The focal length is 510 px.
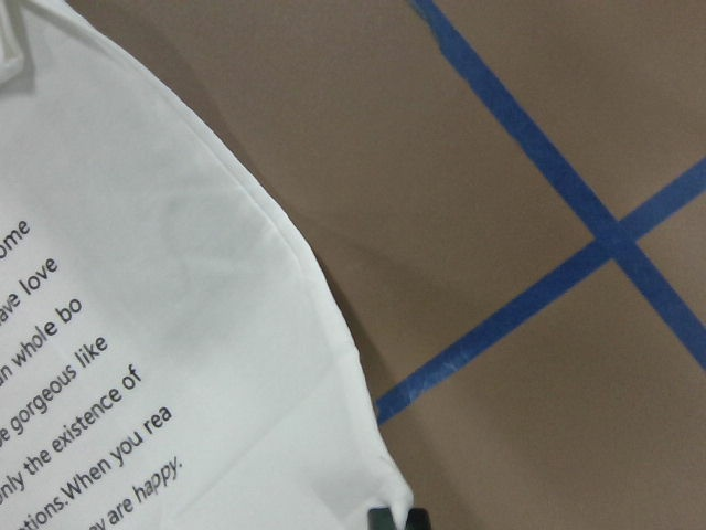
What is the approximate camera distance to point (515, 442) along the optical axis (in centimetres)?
21.1

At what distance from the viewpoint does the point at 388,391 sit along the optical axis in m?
0.220

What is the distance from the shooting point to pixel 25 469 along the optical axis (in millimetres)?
224

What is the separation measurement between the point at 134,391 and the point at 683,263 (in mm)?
225

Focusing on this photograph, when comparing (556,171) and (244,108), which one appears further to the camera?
(244,108)

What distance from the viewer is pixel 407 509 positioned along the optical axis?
0.499ft

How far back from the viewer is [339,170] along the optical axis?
0.216 meters

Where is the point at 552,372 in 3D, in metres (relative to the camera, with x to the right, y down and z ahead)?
(0.080, 0.044, 0.206)

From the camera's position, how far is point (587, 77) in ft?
0.637

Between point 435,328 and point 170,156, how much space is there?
0.428ft

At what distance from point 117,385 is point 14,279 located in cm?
6.5

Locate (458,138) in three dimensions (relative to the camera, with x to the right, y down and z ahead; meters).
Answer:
(0.042, -0.050, 0.205)

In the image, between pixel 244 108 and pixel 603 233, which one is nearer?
pixel 603 233

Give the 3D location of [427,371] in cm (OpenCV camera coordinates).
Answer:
(3.1, 4.6, 21.6)

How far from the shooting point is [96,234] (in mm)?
214

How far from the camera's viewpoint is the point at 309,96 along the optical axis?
216 mm

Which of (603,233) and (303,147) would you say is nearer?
(603,233)

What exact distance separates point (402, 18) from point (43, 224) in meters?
0.173

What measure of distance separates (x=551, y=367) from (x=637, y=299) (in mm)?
42

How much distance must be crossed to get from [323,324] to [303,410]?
0.033m

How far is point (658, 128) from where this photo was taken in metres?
0.191
